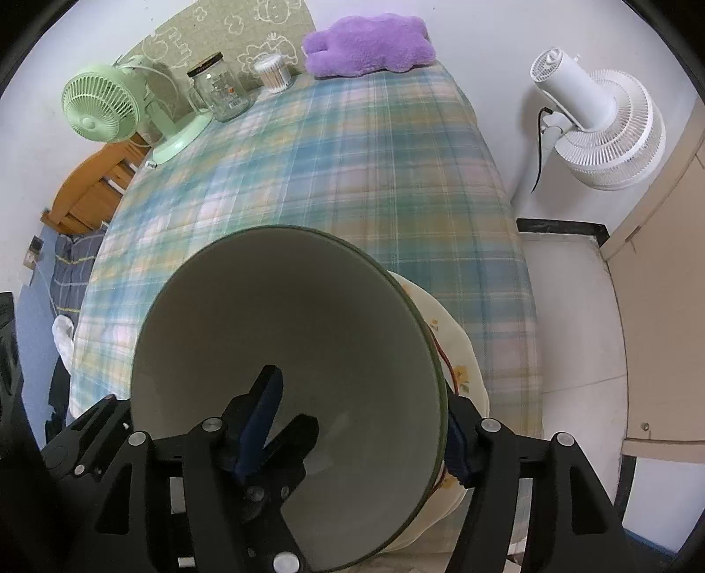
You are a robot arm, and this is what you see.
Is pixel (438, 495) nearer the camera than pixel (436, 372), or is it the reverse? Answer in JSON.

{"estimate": "pixel (436, 372)"}

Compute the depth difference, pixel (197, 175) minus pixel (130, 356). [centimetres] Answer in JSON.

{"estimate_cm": 8.6}

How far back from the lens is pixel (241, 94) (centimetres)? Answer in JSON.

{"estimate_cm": 36.5}

